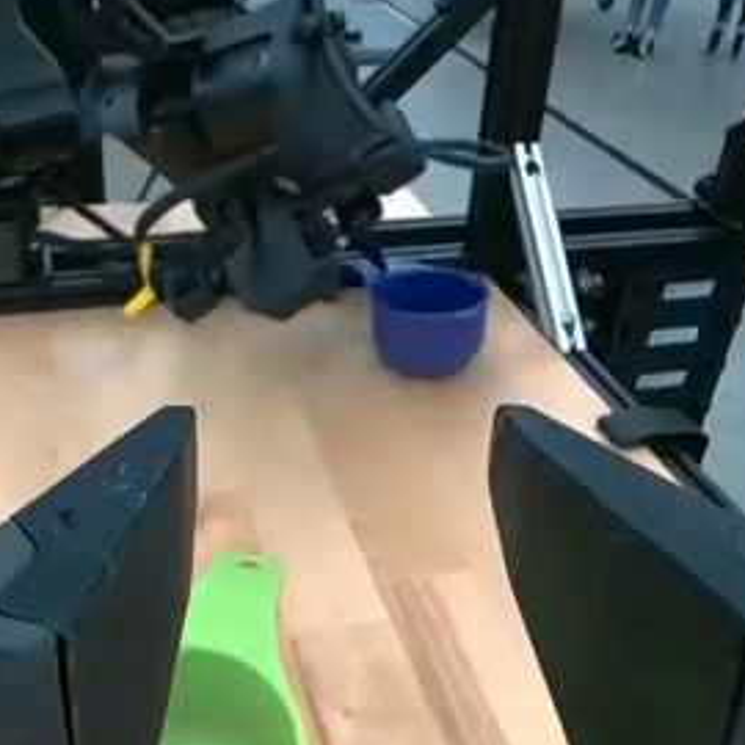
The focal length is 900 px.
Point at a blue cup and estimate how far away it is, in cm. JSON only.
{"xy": [431, 299], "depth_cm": 59.0}
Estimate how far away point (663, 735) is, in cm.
6.9
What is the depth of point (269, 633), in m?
0.27
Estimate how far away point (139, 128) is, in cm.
47.0
